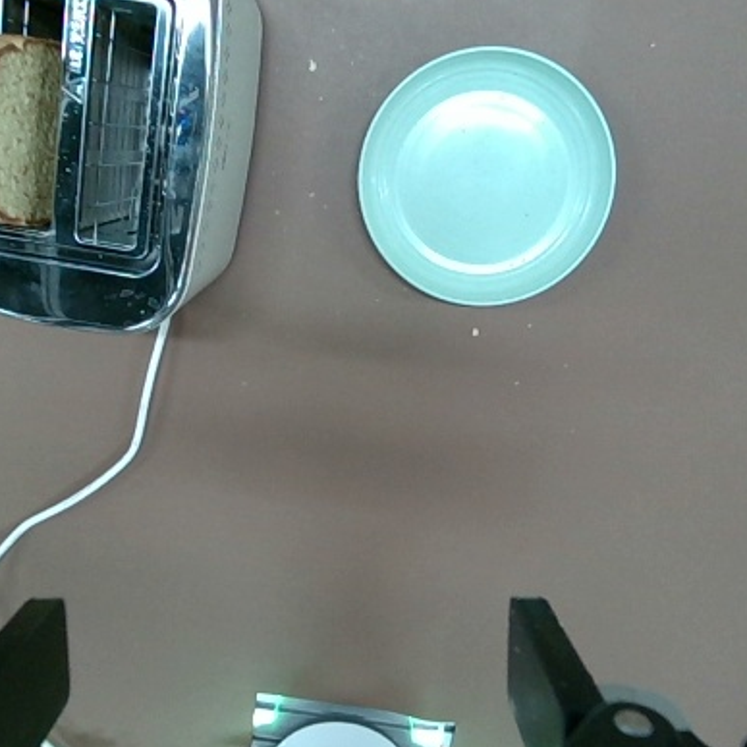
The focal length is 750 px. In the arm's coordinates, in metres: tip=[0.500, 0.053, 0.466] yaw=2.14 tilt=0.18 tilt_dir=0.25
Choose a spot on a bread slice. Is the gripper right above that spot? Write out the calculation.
Bread slice: pixel (8, 76)
Where the gripper would land: (358, 256)
Error right in the picture ~ -0.180 m
Error up in the picture ~ 0.134 m
Picture right, in the arm's axes = (cos(yaw), sin(yaw)) = (cos(2.14), sin(2.14)) = (-0.539, 0.842)
Picture up, in the arm's axes = (-sin(yaw), cos(yaw)) = (-0.842, -0.539)
Move = error right * picture right + error up * picture up = -0.180 * (-0.539, 0.842) + 0.134 * (-0.842, -0.539) = (-0.016, -0.224) m
New position = tip + move = (0.500, 0.053) + (-0.016, -0.224) = (0.484, -0.171) m
Length of the move = sqrt((-0.016)**2 + (-0.224)**2) = 0.225 m
Lined up (within 0.02 m)? 0.225 >= 0.02, so no
